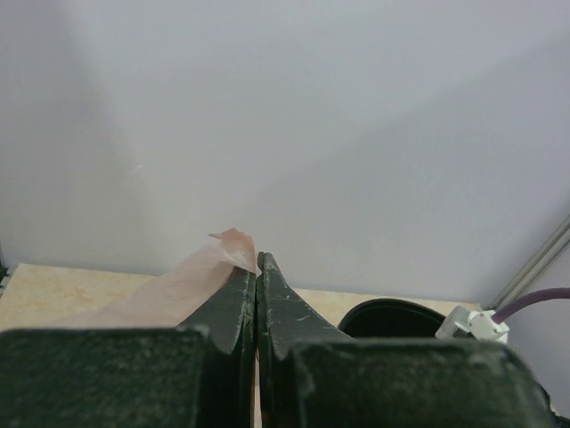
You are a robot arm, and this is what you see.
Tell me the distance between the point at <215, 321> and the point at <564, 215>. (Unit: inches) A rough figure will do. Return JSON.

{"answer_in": 41}

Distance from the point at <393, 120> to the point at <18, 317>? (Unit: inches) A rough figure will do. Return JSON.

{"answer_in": 29}

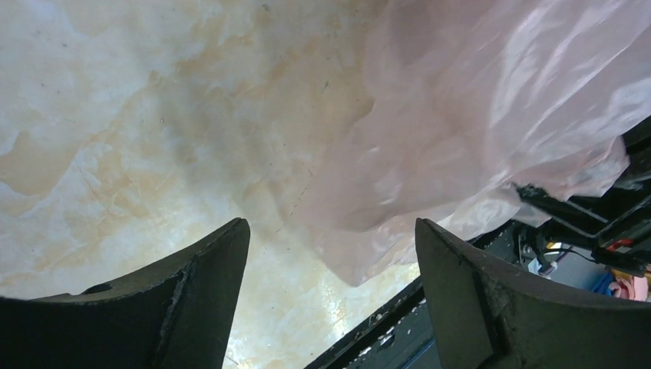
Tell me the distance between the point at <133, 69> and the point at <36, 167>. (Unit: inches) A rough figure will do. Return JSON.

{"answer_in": 3}

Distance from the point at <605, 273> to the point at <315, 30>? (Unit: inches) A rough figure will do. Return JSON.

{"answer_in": 32}

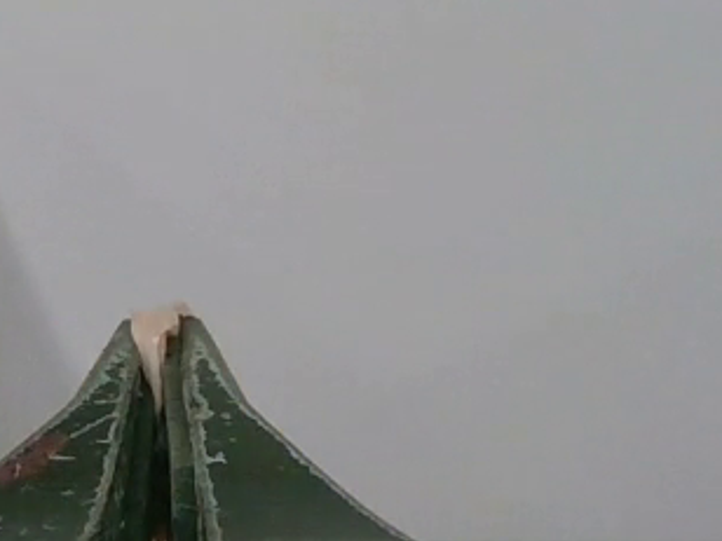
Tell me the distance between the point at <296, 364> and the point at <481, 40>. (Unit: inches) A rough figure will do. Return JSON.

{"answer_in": 11}

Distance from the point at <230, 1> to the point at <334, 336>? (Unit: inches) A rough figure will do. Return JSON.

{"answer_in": 11}

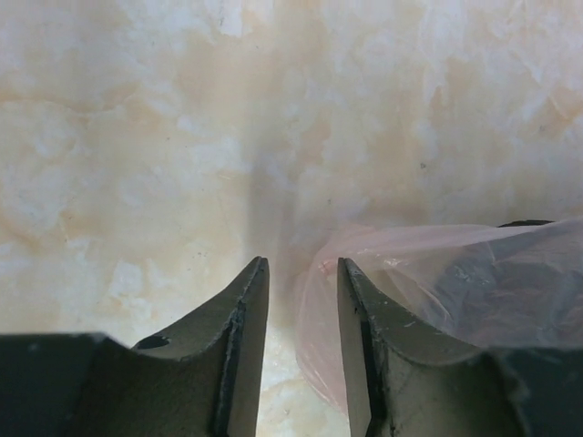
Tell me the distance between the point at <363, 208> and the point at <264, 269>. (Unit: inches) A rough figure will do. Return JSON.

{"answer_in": 4}

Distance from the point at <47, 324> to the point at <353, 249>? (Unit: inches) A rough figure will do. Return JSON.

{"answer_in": 6}

